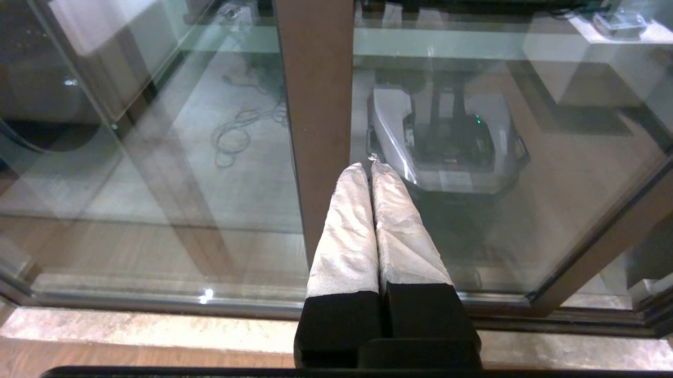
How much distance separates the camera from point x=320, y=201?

Roughly 29.7 centimeters

